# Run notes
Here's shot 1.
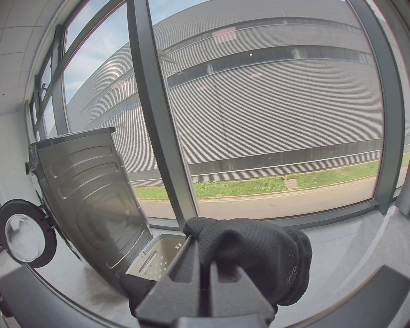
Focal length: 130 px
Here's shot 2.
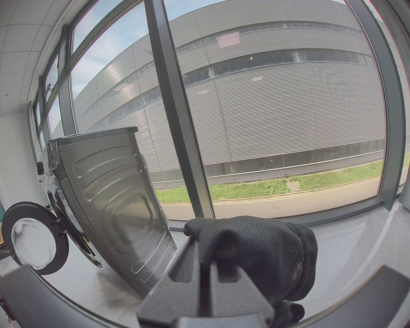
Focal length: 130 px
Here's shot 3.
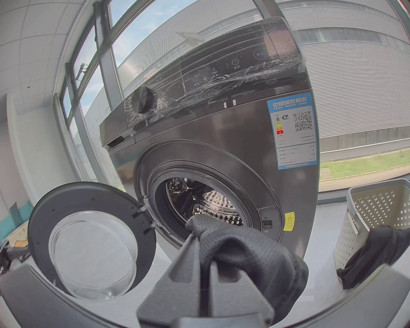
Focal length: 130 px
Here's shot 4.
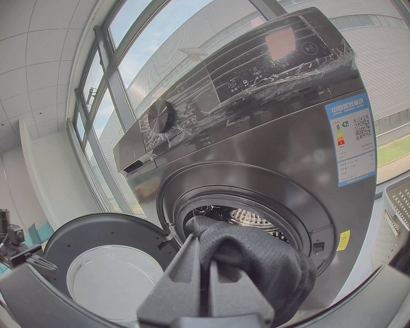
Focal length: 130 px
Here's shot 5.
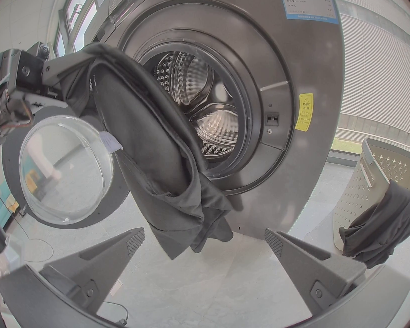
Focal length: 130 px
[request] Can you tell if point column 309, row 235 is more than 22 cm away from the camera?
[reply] yes
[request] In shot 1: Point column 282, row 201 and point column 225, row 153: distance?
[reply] 45.4 cm
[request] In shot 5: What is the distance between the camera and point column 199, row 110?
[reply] 55.3 cm
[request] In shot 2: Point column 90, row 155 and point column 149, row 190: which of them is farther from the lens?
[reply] point column 149, row 190
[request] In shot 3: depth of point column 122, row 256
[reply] 30.5 cm
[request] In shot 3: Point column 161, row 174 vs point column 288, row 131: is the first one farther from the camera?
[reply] yes
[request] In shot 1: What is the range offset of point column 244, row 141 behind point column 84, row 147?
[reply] 24.5 cm
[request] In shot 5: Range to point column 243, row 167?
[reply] 26.5 cm
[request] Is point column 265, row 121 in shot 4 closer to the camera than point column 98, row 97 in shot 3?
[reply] yes
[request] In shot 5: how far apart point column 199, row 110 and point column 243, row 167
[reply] 39.3 cm
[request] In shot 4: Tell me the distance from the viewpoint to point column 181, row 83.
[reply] 18.3 cm
